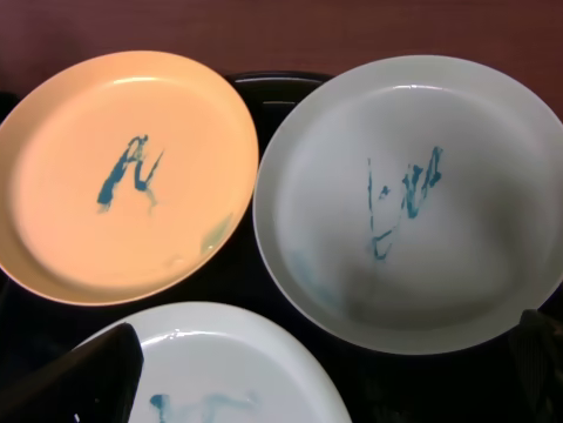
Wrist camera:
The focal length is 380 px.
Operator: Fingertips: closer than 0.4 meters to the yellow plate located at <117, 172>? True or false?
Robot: True.
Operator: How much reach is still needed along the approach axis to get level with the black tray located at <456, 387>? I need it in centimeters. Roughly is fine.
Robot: About 7 centimeters.
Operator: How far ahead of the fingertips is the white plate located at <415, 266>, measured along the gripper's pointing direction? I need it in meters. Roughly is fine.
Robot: About 0.11 meters.
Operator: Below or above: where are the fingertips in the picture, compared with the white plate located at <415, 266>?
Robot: Below.
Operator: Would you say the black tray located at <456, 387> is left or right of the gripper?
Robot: Right.
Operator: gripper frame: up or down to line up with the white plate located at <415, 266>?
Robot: Down.
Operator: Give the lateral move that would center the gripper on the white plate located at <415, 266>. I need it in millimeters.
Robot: 55 millimeters to the right.
